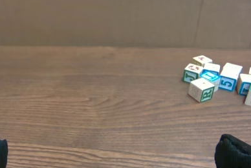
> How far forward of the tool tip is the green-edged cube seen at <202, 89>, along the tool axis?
~248 mm
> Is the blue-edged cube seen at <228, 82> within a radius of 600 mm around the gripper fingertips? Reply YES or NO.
YES
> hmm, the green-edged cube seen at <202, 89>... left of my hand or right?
right
